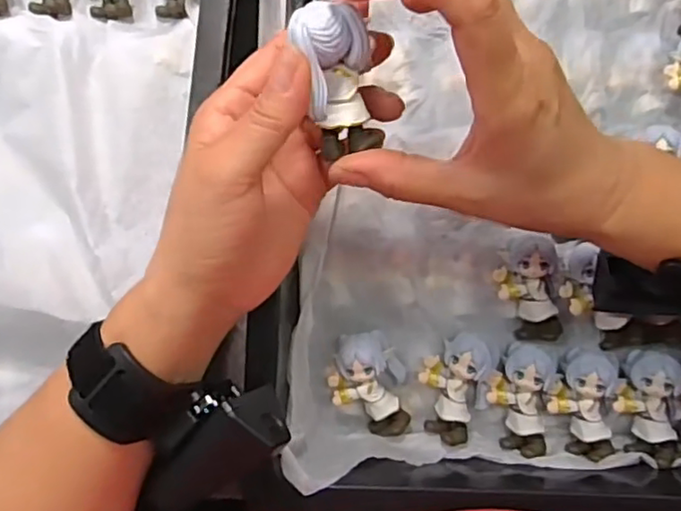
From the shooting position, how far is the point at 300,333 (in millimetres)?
366

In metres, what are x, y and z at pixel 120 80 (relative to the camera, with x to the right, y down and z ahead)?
(-0.130, -0.104, 0.368)

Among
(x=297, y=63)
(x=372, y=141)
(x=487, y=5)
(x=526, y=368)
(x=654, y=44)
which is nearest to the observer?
(x=487, y=5)

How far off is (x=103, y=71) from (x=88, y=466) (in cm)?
22.7

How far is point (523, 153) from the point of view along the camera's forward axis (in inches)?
9.44

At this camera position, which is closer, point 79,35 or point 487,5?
point 487,5

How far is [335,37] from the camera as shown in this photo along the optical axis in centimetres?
24.0

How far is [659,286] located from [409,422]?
0.540ft

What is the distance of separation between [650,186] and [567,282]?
0.112m

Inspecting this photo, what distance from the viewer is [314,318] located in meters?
0.376

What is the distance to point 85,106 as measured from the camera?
0.368 metres

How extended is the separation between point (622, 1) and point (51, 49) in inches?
13.95

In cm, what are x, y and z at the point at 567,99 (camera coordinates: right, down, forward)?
(8.9, -6.1, 24.4)

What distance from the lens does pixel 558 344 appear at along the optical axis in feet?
1.239

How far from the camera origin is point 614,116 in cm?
39.9

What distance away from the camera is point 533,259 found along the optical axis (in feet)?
1.181

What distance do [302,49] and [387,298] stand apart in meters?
0.188

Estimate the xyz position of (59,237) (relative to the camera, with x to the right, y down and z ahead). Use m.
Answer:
(-0.162, -0.011, 0.358)

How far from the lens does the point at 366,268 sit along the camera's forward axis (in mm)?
382

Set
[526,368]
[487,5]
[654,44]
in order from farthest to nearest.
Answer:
[654,44] → [526,368] → [487,5]

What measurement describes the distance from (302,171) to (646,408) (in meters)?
0.236

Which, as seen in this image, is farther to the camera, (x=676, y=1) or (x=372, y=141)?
(x=676, y=1)

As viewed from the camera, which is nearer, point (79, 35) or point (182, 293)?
point (182, 293)
